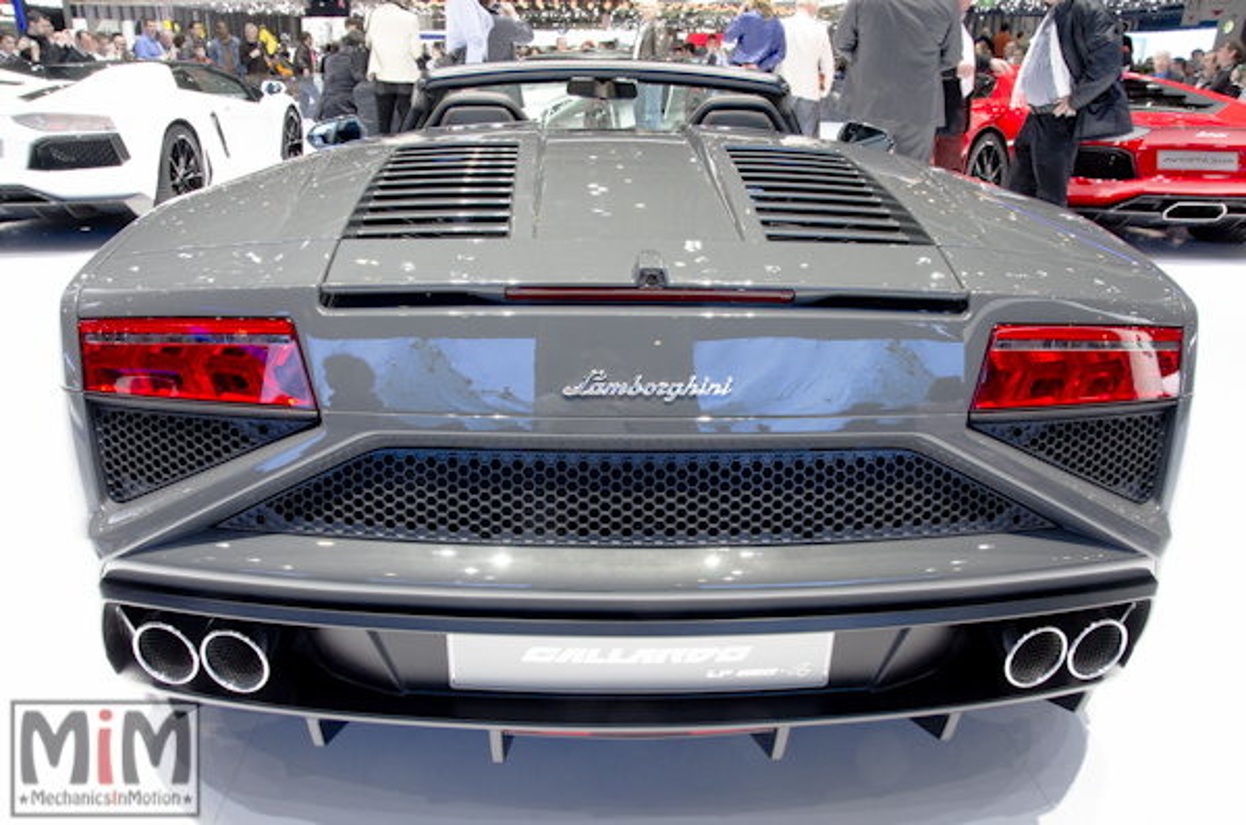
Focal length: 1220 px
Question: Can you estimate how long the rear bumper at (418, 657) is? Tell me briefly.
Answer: Approximately 1.68m.

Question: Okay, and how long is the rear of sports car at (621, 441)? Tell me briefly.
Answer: My estimate is 1.76m.

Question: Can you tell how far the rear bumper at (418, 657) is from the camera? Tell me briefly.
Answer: Depth: 1.96m.

